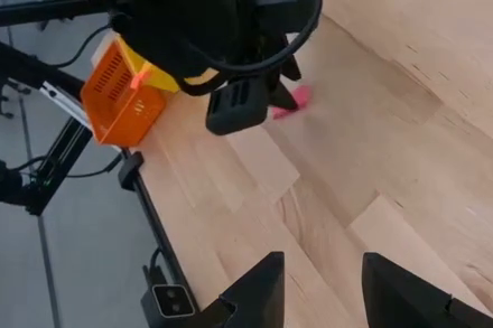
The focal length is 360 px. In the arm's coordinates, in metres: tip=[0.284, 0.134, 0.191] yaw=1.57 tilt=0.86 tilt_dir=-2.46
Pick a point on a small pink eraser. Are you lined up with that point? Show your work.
Small pink eraser: pixel (301, 93)
Where the gripper would land, going straight down: (469, 288)
Error right in the picture ≈ -0.145 m
Error up in the picture ≈ 0.213 m
Picture right, in the arm's axes = (cos(yaw), sin(yaw)) = (cos(1.57), sin(1.57)) = (0.001, 1.000)
Picture up, in the arm's axes = (-sin(yaw), cos(yaw)) = (-1.000, 0.001)
Move = error right × picture right + error up × picture up = -0.145 × (0.001, 1.000) + 0.213 × (-1.000, 0.001) = (-0.213, -0.145) m
Goal = tip + move = (0.284, 0.134) + (-0.213, -0.145) = (0.071, -0.011) m
Distance to move = √((-0.213)² + (-0.145)²) = 0.258 m
Lined up (within 0.02 m)? 0.258 ≥ 0.02, so no
